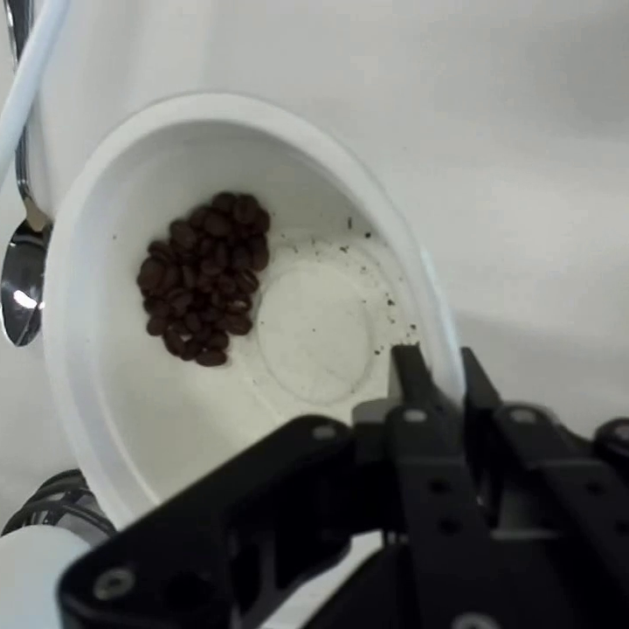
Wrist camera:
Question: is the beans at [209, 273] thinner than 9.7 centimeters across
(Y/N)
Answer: Y

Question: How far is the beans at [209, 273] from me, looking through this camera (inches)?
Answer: 8.2 inches

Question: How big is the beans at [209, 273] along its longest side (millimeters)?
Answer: 60 millimeters

